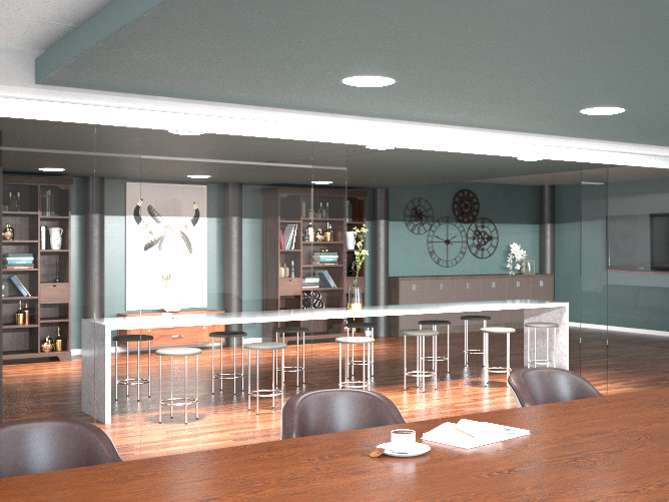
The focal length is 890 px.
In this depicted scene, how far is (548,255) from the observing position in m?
13.9

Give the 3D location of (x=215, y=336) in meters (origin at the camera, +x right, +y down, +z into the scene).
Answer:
(-0.65, 0.47, 4.97)

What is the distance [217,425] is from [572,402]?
2.43 m

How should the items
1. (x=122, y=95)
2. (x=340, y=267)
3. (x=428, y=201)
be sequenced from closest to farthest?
(x=122, y=95) → (x=340, y=267) → (x=428, y=201)

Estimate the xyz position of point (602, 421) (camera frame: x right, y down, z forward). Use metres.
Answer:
(0.85, 0.54, 2.77)

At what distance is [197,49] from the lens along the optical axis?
3539 millimetres

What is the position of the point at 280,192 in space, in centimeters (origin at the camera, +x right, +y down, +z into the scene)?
(-31, -34, 517)

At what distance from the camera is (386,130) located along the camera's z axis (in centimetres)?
546

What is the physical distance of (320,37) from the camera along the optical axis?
330 cm

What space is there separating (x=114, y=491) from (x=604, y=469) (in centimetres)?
117

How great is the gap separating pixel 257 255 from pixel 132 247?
72 centimetres

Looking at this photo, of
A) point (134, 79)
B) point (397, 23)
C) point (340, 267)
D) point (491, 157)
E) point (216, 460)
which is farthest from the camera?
point (491, 157)

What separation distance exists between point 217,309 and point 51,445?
241cm

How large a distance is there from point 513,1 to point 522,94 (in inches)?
69.0

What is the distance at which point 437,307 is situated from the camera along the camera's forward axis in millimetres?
8077

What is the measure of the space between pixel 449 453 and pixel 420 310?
542 cm

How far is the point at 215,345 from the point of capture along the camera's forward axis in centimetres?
497

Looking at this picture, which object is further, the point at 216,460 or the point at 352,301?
the point at 352,301

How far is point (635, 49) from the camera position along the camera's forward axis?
3408 mm

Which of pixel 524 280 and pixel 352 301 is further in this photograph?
pixel 524 280

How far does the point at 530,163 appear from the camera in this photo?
8257 mm

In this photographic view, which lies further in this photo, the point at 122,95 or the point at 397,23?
the point at 122,95

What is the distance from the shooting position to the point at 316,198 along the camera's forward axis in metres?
5.30
